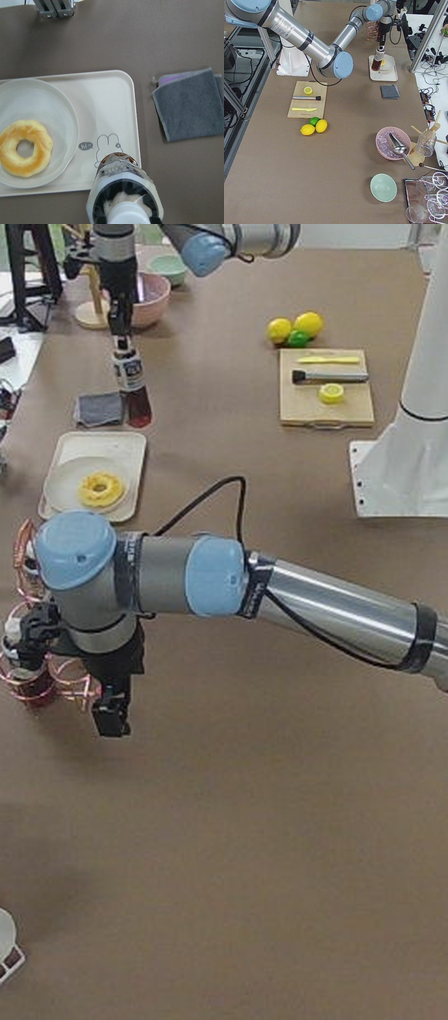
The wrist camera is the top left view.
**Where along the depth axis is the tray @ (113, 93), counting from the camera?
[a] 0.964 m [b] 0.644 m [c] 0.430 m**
c

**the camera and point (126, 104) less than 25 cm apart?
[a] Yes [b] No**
b

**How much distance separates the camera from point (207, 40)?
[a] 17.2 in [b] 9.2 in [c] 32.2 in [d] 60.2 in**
a

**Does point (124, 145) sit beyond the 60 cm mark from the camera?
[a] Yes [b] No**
b

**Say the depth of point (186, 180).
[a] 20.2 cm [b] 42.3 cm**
b

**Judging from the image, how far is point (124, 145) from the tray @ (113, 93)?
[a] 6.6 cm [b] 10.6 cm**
b

